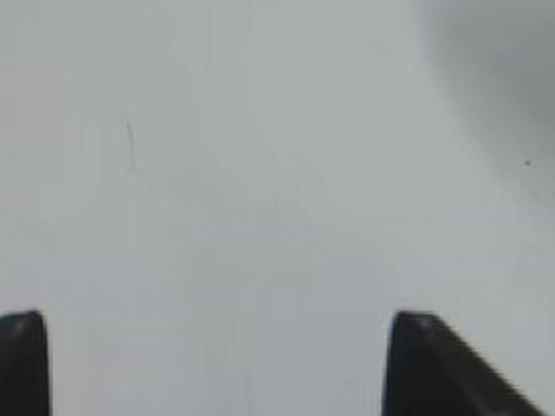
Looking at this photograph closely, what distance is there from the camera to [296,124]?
0.489 meters

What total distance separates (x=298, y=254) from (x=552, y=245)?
0.112 m

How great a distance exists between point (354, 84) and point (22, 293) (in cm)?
20.3

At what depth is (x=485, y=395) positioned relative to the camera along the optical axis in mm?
99

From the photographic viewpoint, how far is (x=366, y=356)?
0.408m

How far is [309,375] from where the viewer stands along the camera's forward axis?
402 millimetres

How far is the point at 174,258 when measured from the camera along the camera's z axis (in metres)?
0.437

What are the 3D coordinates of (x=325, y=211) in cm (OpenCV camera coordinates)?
(2.2, 0.2, 45.4)

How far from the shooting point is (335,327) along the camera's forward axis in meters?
0.416

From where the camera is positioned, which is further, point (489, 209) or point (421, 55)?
point (421, 55)

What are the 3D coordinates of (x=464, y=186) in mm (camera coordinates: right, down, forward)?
(88, -11, 465)

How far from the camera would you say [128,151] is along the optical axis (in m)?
0.475

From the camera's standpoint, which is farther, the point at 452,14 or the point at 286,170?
the point at 452,14

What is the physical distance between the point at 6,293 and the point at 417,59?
0.247 metres

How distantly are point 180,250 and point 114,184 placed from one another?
0.171 feet

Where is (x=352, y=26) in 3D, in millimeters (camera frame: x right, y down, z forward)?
(42, -101, 535)

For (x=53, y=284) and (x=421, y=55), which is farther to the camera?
(x=421, y=55)

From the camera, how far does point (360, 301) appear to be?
1.391 feet

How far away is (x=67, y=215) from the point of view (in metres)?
0.450

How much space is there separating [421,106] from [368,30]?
0.205ft

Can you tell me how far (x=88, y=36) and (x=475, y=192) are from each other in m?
0.227
